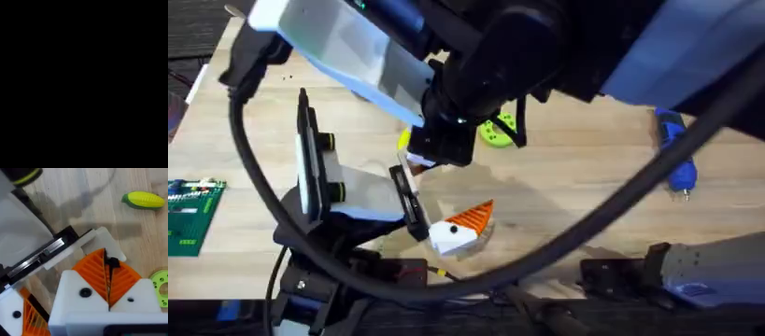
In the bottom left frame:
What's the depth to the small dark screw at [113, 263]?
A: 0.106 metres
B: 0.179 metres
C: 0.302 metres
B

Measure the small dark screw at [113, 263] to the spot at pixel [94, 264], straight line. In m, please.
0.021 metres

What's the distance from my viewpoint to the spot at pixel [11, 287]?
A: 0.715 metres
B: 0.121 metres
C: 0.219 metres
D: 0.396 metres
C

